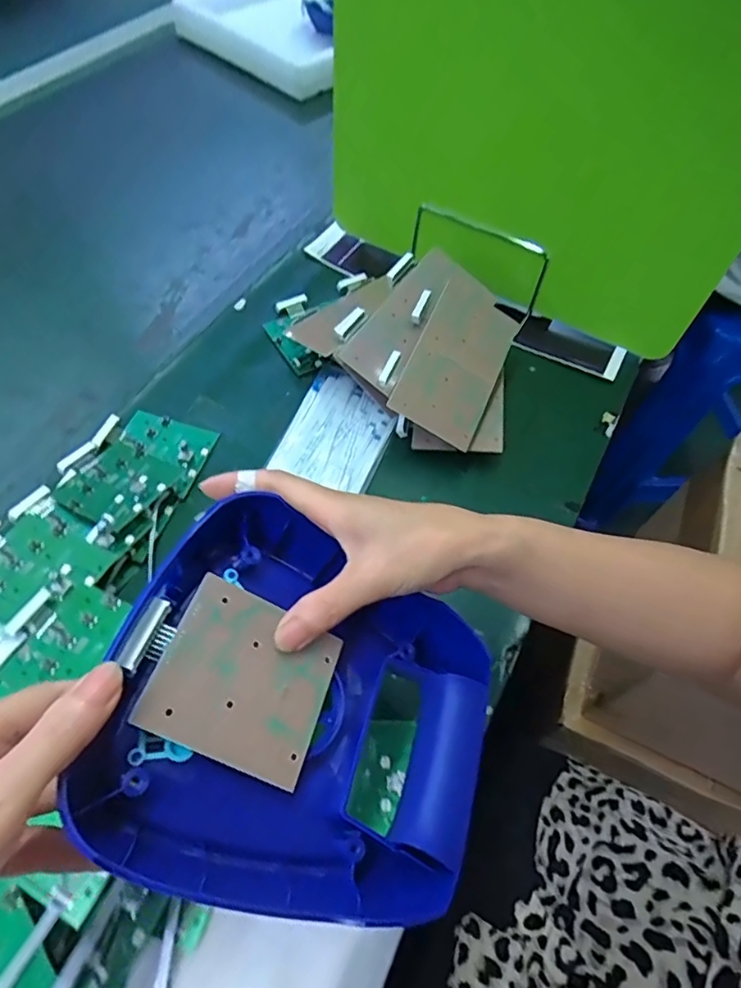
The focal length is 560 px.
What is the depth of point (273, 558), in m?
0.231
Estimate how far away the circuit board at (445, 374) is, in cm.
49.6
